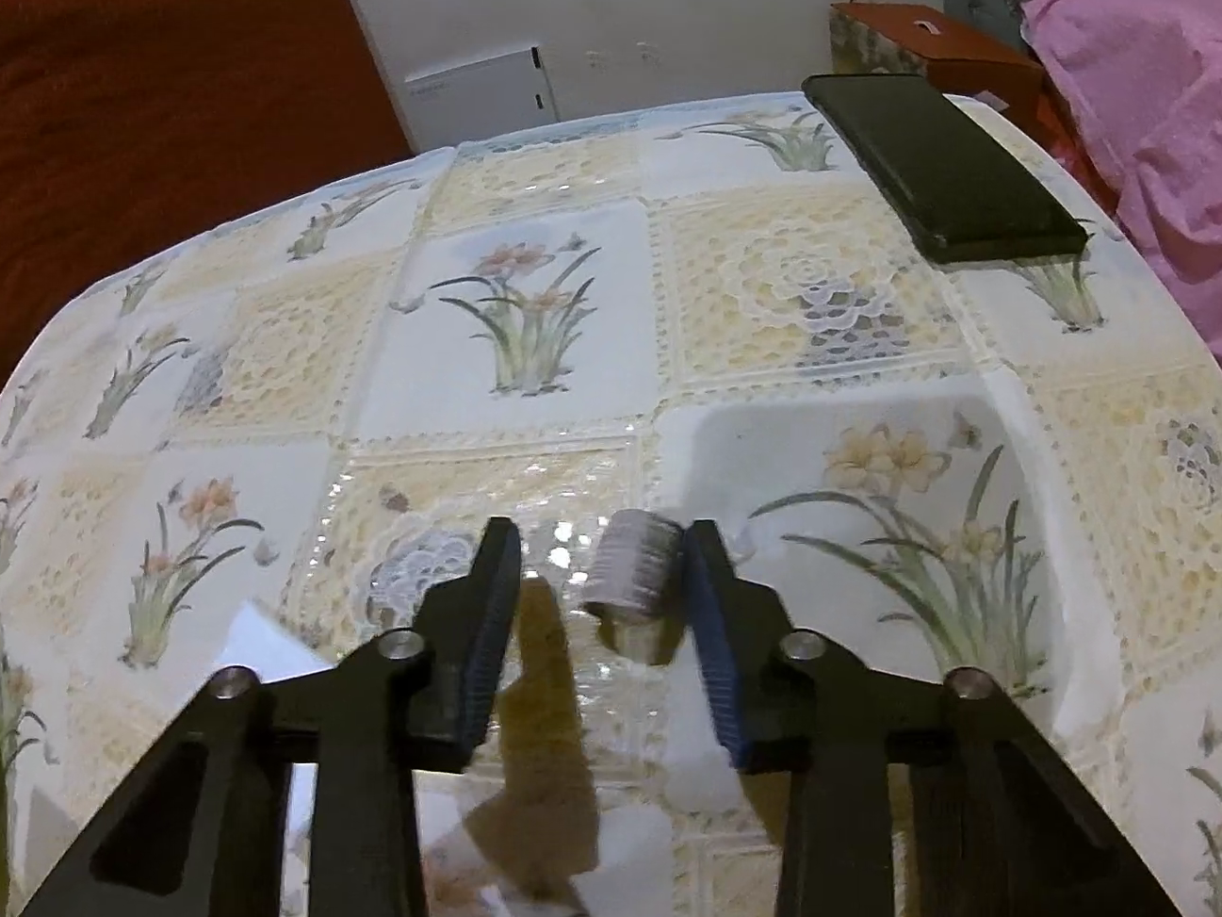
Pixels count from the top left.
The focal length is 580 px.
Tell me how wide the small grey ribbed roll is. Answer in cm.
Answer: approximately 1.6cm
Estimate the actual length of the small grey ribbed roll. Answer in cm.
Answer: approximately 2.3cm
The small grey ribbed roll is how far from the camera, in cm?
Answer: approximately 11.4cm
